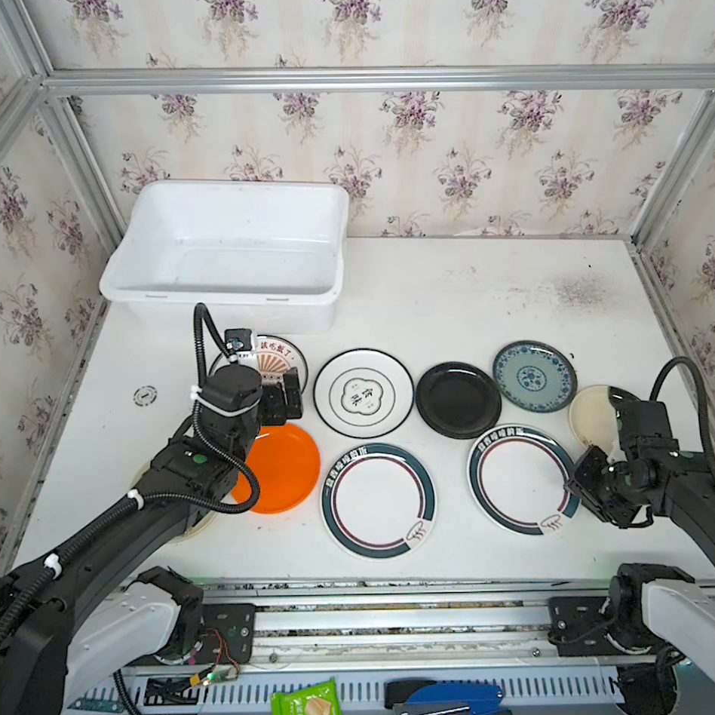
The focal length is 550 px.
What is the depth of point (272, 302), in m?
0.934
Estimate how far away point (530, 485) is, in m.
0.875
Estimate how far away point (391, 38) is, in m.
0.983
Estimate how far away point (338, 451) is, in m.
0.906
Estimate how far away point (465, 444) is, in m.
0.920
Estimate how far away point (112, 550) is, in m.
0.480
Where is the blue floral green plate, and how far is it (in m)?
(537, 378), 1.011 m
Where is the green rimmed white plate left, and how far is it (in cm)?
(378, 501), 85.5 cm
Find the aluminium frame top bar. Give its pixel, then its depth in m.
(701, 74), 0.991 m
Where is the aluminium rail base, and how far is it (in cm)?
(366, 637), 75.2 cm
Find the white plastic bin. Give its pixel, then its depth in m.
(263, 258), 1.198 m
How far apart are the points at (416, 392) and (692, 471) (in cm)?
45.4
